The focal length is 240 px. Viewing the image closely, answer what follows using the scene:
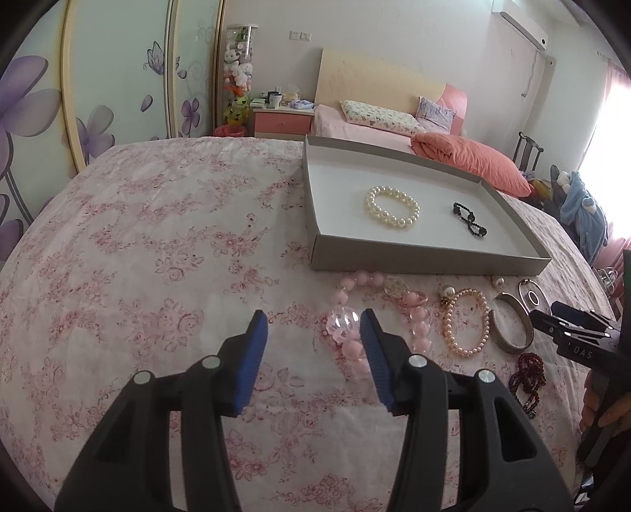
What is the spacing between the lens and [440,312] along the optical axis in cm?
17.4

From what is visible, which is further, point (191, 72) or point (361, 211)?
point (191, 72)

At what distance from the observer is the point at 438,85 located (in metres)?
1.639

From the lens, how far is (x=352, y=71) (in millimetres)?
1593

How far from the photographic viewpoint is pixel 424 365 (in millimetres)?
72

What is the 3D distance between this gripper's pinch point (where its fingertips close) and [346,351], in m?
0.031

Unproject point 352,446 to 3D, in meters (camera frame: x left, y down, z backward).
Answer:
(-0.021, 0.103, -0.100)

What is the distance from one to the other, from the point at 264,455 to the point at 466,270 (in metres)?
0.220

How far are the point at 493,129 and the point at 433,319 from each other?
309.3cm

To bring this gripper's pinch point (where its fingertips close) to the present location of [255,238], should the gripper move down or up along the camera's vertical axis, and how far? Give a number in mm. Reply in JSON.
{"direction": "up", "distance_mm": 51}

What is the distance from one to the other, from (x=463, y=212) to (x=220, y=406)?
35.1 cm

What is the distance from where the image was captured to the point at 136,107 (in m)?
0.737

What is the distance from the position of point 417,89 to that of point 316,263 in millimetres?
2359

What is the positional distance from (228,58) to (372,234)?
2013 millimetres

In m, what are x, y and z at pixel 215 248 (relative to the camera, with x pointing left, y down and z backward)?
(0.079, -0.007, -0.183)

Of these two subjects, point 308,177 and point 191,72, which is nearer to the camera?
point 308,177

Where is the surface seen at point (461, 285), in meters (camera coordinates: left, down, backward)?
(-0.138, 0.027, -0.197)

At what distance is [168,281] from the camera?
0.503 feet

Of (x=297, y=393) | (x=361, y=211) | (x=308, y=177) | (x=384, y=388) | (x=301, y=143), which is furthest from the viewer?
(x=301, y=143)

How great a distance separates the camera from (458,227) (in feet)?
0.872

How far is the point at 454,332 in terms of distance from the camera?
161 mm

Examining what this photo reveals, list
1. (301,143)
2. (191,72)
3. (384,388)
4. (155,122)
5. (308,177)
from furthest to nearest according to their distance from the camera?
1. (191,72)
2. (155,122)
3. (301,143)
4. (308,177)
5. (384,388)

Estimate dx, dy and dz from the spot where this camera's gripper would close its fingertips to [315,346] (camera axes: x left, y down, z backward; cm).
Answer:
(-0.1, 2.0, -1.1)

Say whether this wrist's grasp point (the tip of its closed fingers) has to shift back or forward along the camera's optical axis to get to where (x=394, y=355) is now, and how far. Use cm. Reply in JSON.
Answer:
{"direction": "back", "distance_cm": 5.0}

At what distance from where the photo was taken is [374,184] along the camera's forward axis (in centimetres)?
29.4

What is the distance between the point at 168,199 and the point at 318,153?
203 millimetres

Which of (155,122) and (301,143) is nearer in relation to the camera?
(301,143)
